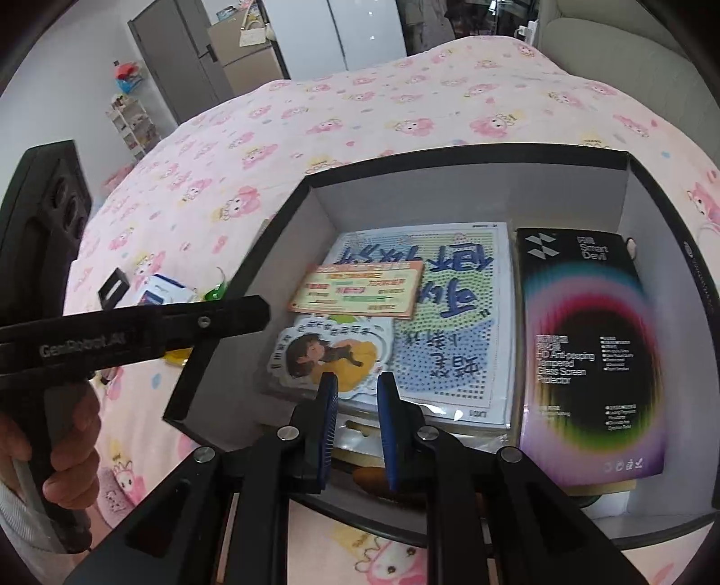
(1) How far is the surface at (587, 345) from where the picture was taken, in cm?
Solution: 12.0
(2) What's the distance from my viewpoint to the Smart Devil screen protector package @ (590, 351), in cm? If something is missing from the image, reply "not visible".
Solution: 11.7
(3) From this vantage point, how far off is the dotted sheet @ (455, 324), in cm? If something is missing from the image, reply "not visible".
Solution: 17.1
